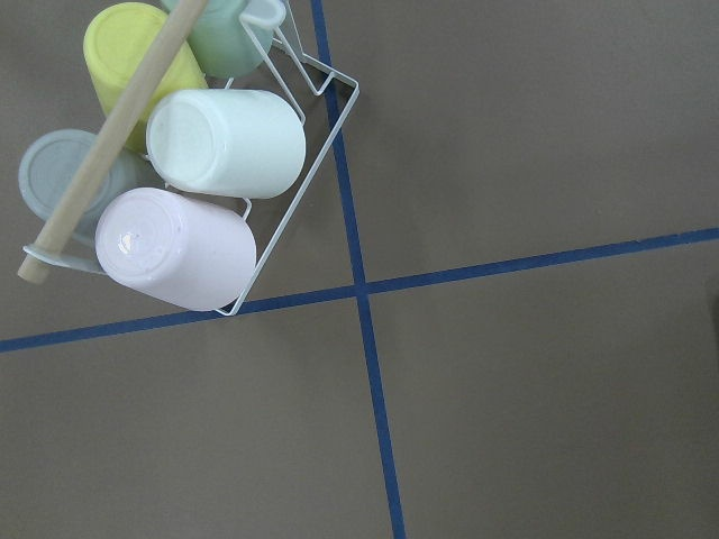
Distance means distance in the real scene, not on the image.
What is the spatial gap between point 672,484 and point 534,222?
23.7 centimetres

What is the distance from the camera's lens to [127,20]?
303 mm

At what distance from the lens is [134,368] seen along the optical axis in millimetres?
448

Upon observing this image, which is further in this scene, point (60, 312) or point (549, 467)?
point (60, 312)

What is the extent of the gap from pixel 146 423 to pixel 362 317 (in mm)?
204

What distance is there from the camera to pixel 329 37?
464 millimetres

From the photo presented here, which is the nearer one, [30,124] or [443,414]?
[443,414]

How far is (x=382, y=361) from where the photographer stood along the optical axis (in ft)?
1.435

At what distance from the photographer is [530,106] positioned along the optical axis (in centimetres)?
44.9

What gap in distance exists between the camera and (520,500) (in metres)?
0.422

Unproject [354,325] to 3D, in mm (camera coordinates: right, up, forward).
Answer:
(-5, -44, 441)

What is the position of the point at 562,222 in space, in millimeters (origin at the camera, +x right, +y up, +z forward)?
(170, 42, 439)

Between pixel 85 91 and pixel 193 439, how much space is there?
1.066ft

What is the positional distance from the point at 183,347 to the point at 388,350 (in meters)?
0.175

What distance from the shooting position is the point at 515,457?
425mm

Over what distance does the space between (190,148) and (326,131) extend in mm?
181

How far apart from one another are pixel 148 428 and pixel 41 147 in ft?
0.823

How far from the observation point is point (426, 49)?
45.8 centimetres

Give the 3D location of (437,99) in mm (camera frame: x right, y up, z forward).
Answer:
(67, 151, 454)

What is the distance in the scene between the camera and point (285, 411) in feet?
1.437
